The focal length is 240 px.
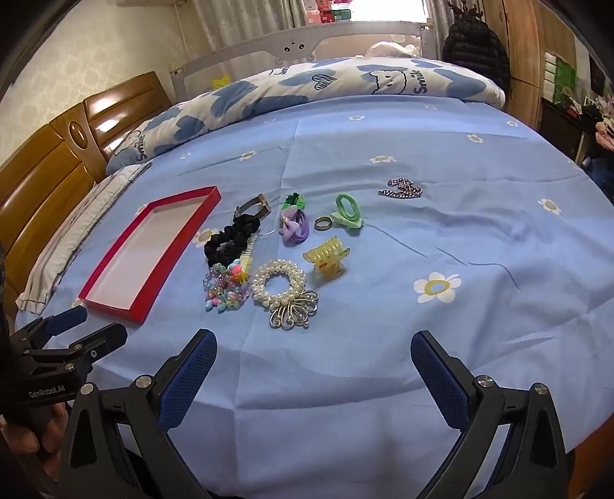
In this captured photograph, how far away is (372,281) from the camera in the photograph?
8.86 inches

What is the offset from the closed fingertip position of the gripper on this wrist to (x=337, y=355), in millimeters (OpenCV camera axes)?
(19, 36, 47)

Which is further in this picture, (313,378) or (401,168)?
(401,168)

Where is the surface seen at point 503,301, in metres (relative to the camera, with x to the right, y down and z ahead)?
(0.177, 0.035, 0.163)

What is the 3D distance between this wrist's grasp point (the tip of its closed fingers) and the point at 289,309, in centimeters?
9.0

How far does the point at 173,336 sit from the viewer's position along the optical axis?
21.7cm

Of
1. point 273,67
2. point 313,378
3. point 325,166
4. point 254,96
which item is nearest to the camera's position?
point 313,378

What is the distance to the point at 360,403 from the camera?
14.7 cm

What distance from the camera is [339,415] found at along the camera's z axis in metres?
0.143

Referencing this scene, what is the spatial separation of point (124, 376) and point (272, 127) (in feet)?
2.428

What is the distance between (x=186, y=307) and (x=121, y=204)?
0.642 meters

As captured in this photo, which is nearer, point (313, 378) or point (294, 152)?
point (313, 378)

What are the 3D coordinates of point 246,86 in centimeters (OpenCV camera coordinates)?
(-28.0, -75.1, 76.8)

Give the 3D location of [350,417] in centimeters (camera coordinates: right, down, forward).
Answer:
(2.8, 11.0, 14.1)

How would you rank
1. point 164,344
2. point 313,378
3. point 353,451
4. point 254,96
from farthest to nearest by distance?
point 254,96 > point 164,344 > point 313,378 > point 353,451

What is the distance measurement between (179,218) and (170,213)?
5.5 centimetres

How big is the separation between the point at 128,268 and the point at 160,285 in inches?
5.40

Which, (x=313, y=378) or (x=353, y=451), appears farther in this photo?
(x=313, y=378)

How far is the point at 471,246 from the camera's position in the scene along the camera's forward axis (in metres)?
0.225

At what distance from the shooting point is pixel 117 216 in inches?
20.56

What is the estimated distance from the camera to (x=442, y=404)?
6.9 cm

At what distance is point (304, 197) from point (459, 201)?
235 mm

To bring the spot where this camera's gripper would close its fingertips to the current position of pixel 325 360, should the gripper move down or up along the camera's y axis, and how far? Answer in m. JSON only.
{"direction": "down", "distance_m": 0.040}

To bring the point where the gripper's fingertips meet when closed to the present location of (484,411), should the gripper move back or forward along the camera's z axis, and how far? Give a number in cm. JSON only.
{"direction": "back", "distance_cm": 8.2}

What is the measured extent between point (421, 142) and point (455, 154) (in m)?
0.083

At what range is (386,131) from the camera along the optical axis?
49.5 cm

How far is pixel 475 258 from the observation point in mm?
210
